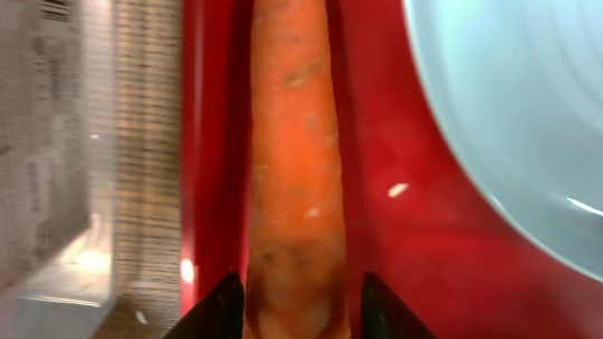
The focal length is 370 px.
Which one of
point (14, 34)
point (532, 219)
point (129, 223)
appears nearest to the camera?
point (14, 34)

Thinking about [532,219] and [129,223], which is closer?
[532,219]

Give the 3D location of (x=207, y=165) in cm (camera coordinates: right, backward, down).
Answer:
(-2.6, -10.0, -0.1)

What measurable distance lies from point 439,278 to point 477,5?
0.084 meters

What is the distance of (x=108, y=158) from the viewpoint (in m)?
0.116

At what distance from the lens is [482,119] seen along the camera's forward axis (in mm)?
100

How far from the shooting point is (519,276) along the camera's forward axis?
118 millimetres

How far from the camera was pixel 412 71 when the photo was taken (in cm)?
10.3

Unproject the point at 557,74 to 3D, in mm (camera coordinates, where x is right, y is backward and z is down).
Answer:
(71, -98, -26)

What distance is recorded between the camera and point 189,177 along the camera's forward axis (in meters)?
0.100

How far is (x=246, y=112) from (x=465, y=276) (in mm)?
88

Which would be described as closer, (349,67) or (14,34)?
(14,34)

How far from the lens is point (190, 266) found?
0.347 feet

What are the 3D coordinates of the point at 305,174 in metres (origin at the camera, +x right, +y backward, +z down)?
(0.001, -0.081, 0.001)

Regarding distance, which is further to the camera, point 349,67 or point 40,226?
point 349,67

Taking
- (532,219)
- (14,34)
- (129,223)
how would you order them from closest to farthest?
(14,34) < (532,219) < (129,223)

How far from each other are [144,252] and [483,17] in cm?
12.7

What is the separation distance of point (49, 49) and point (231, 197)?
0.190ft

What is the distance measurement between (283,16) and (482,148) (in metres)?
0.063

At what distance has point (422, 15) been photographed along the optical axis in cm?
8.7

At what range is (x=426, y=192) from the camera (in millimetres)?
112

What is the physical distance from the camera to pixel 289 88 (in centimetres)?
8.3

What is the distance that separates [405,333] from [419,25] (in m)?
0.067
